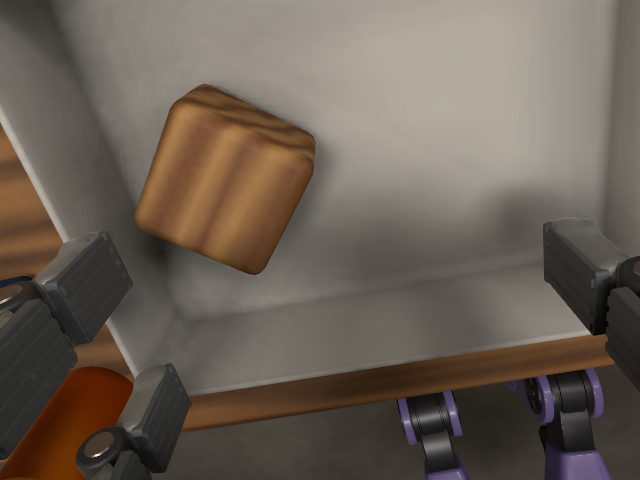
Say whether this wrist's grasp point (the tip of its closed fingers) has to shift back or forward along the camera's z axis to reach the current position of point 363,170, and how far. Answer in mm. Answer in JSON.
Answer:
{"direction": "forward", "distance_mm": 42}

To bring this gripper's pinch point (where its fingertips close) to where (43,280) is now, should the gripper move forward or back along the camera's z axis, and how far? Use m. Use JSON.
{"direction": "back", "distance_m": 0.034}

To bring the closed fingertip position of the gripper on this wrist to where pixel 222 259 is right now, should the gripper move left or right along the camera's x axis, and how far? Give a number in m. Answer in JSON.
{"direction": "left", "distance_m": 0.041}

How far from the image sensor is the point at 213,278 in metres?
0.220

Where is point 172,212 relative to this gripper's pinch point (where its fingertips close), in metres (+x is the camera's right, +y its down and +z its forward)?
(-0.056, -0.025, 0.007)

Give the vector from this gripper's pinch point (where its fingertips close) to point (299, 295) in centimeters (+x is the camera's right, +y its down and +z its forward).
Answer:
(-1.6, 1.0, 6.9)

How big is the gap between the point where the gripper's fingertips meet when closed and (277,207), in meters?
0.034

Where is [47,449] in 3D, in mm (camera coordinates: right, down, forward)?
(-118, 91, 205)

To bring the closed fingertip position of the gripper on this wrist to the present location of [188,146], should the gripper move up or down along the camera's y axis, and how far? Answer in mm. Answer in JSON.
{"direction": "up", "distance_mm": 46}

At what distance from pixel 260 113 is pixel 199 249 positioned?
5.4 cm

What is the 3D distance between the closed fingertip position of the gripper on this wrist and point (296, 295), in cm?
7.2

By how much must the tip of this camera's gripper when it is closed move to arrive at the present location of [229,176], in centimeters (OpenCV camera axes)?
(-3.6, -3.7, 0.0)

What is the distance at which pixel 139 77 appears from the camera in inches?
7.05

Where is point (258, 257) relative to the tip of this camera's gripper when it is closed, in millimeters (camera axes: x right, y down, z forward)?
(-28, -10, 14)

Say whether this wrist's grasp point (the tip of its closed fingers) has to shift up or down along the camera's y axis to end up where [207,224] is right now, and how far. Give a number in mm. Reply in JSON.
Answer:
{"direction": "up", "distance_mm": 21}

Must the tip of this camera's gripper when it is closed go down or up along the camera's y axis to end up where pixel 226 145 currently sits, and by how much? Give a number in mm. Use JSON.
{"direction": "up", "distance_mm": 46}

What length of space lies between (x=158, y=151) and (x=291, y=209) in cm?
4.7

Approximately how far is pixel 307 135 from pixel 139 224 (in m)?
0.069

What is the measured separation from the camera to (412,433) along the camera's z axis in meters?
0.741

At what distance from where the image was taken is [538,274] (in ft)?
0.661
